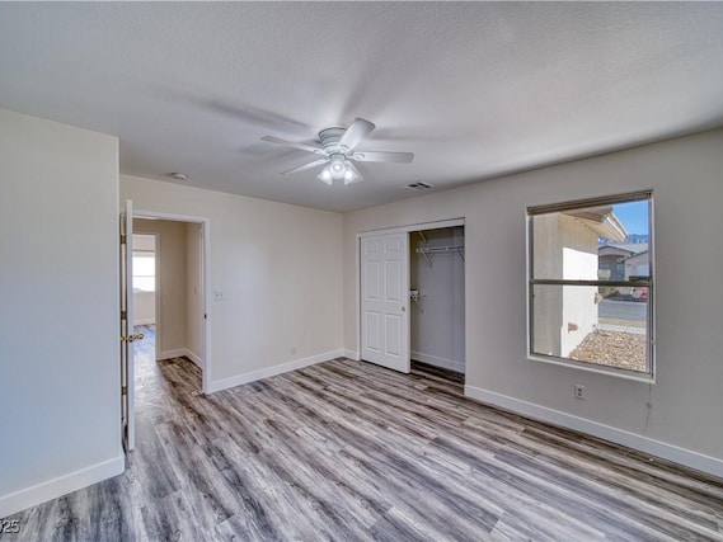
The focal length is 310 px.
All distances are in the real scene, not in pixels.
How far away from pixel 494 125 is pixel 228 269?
131 inches

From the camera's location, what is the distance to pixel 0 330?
5.90 feet

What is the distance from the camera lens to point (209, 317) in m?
3.70

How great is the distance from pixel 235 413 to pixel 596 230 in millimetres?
3954

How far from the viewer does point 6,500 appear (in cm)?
181

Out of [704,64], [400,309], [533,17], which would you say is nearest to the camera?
[533,17]

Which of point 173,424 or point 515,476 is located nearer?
point 515,476

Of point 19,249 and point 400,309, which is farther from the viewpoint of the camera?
point 400,309

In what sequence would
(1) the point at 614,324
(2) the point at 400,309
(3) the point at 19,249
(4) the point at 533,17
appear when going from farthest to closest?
(2) the point at 400,309
(1) the point at 614,324
(3) the point at 19,249
(4) the point at 533,17

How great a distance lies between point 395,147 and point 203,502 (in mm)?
2865

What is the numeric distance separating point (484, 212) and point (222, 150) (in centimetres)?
272

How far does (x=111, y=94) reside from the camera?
1677 mm

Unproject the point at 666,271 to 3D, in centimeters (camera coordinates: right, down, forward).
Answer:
(234, 0, 241)

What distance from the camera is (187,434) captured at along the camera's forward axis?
2756mm

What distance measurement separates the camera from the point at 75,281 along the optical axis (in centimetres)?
204

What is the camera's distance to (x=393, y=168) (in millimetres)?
2948

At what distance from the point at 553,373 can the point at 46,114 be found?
4.46 meters

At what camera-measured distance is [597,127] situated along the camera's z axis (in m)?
2.17

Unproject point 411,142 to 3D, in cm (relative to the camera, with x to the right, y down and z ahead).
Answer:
(38, -100, 238)

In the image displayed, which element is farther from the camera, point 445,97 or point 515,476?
point 515,476

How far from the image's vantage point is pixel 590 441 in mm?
2677

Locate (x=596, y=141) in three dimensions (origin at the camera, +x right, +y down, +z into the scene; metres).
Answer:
(1.80, -1.00, 2.40)

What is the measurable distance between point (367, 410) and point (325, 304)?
2.12 meters
